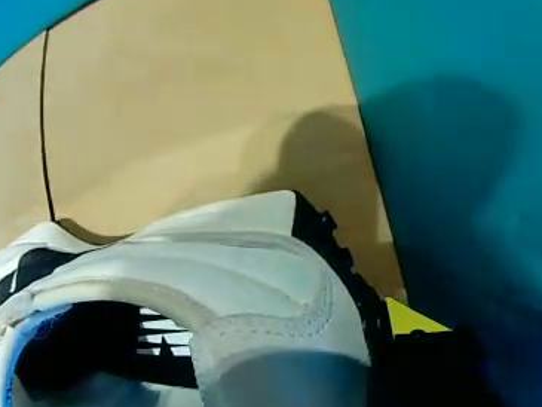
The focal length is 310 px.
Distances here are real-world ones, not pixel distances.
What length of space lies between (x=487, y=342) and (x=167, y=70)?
0.197 metres

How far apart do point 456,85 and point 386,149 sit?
68 millimetres

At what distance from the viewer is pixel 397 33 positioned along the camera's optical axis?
3.45 inches

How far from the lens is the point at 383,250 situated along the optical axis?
0.157 metres

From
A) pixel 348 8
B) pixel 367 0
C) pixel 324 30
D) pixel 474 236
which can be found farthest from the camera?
pixel 324 30

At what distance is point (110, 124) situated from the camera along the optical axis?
6.69 inches

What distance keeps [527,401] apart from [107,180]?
0.714 feet

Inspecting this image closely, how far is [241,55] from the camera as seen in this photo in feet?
0.531

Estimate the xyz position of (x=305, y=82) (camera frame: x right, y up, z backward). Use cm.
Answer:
(1.6, 6.5, -15.9)

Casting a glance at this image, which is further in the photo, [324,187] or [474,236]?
[324,187]

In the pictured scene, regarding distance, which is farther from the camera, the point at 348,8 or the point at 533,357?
the point at 348,8

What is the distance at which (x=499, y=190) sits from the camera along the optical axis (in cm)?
5.8

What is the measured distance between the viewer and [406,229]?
0.133m

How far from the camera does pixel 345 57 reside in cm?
15.7

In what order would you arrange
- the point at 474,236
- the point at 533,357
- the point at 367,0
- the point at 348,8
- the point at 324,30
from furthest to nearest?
the point at 324,30
the point at 348,8
the point at 367,0
the point at 474,236
the point at 533,357

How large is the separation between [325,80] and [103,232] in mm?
158

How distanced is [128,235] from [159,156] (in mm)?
49

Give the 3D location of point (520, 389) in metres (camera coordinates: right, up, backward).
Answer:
(0.063, -0.055, -0.055)

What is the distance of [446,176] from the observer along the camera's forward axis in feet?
0.274

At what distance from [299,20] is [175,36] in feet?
0.246

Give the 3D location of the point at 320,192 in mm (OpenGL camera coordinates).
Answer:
(25, 6, -160)

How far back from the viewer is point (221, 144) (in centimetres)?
16.4
